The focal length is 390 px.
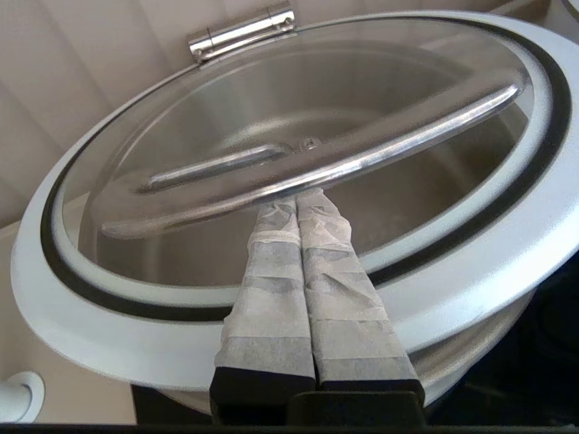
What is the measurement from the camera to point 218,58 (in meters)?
0.396

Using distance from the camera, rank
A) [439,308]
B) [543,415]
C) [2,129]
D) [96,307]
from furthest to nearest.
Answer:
[2,129] → [543,415] → [96,307] → [439,308]

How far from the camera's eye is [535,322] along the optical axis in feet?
1.041

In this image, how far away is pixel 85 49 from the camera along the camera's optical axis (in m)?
0.382

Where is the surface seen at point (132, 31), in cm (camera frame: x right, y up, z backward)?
(-15.9, 18.8, -38.8)

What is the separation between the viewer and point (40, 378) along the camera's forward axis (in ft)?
1.144

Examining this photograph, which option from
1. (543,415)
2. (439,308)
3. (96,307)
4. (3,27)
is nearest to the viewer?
(439,308)

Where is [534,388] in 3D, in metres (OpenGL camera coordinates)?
(0.176, -0.124, -0.291)

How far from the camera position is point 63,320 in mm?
159

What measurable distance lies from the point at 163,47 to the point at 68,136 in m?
0.150

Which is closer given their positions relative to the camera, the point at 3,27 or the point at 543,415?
the point at 543,415

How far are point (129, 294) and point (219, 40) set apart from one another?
0.323 metres

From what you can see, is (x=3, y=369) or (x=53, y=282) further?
(x=3, y=369)

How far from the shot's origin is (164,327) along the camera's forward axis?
145 millimetres

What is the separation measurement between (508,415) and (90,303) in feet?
0.948

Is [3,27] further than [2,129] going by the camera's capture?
No

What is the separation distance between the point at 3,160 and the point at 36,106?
0.267ft

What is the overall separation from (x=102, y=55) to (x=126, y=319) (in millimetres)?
342

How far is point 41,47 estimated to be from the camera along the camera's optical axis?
36.6cm

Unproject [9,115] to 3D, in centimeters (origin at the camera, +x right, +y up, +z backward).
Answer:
(-29.7, 10.8, -39.4)

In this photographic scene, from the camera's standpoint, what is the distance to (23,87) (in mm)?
383

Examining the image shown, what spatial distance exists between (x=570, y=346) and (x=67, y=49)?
0.511 meters

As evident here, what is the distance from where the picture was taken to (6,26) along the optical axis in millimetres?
344
